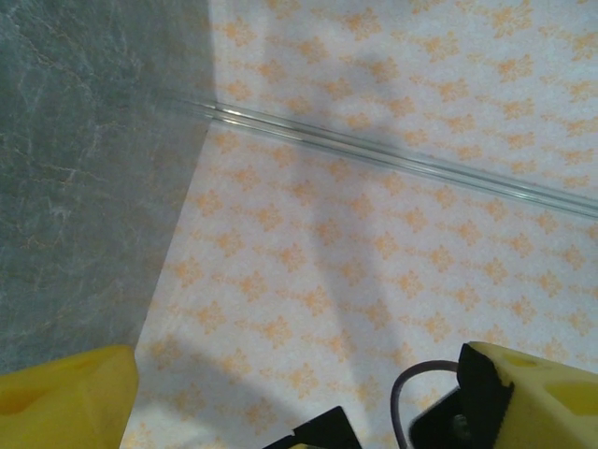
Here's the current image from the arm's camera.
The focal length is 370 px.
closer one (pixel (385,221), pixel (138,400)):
pixel (138,400)
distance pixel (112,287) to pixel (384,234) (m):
0.530
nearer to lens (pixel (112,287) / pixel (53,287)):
pixel (53,287)
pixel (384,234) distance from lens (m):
0.764
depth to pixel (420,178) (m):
0.818
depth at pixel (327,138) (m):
0.789
